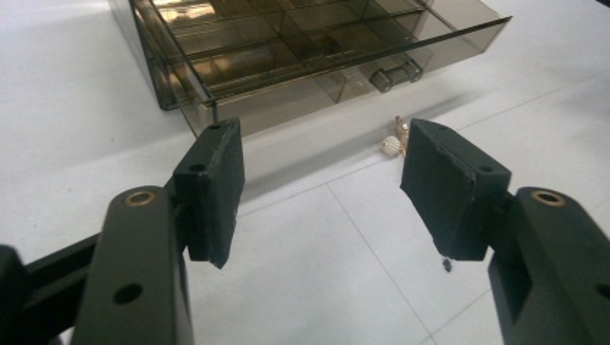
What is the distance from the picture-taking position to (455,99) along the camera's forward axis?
253mm

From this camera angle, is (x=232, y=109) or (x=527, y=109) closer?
(x=232, y=109)

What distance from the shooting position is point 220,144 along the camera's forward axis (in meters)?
0.09

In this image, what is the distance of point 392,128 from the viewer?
221 millimetres

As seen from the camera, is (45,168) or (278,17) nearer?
(45,168)

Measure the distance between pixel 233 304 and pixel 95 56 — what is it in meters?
0.20

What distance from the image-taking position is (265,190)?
0.570ft

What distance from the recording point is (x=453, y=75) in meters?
0.28

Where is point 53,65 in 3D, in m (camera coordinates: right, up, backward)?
(-0.166, 0.071, -0.205)

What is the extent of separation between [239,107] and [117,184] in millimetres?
81

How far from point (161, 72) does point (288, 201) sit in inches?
3.99

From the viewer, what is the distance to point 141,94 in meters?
0.20

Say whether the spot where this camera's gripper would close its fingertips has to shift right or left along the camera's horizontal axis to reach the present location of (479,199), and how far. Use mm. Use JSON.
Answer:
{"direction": "right", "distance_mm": 39}

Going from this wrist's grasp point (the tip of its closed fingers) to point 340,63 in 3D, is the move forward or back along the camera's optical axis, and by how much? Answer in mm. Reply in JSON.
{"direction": "forward", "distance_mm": 47}

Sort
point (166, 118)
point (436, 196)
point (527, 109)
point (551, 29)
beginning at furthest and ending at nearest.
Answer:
point (551, 29) > point (527, 109) > point (166, 118) > point (436, 196)

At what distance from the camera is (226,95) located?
12.8 cm

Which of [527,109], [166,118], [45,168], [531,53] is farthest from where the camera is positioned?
[531,53]

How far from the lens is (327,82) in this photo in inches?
6.22

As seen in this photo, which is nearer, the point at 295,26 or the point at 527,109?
the point at 295,26

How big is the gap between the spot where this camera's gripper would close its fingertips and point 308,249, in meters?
0.07

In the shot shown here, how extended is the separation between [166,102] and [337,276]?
144 millimetres

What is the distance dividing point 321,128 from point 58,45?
0.19m

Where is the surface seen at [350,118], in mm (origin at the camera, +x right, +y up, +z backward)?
(32, 38, -220)

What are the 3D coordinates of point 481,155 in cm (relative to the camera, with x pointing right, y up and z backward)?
(4.8, 0.5, -8.5)

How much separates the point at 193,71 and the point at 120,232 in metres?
0.09

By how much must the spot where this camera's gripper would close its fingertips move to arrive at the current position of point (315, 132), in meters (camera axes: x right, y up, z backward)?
(0.002, 0.022, -0.099)

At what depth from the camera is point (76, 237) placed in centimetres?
14.2
